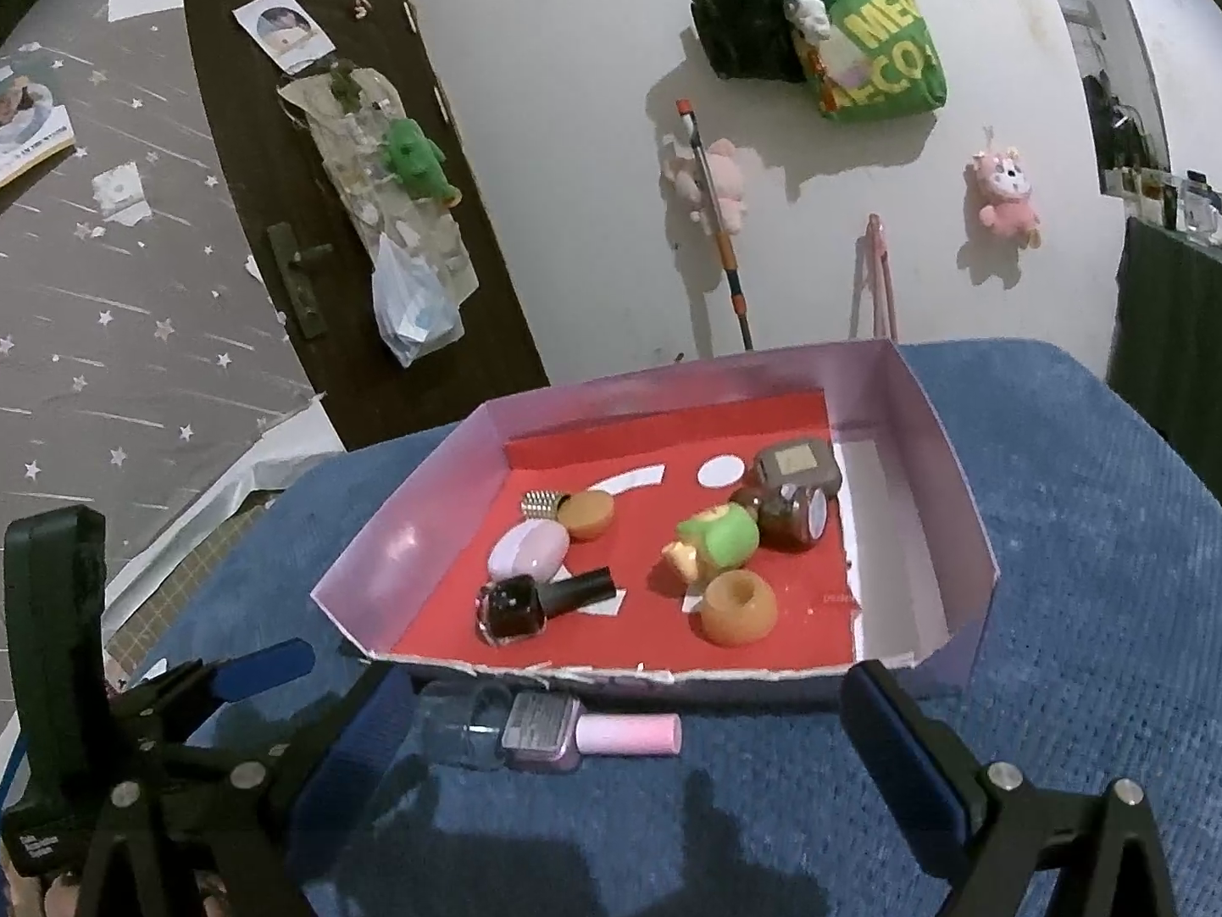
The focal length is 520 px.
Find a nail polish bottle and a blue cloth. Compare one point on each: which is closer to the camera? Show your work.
Nail polish bottle: pixel (517, 608), depth ≈ 26.4 cm
Blue cloth: pixel (742, 879), depth ≈ 14.5 cm
Comparison: 14.5 < 26.4
Closer to the camera: blue cloth
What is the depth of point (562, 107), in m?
1.066
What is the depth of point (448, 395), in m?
1.231
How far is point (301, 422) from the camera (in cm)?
79.7
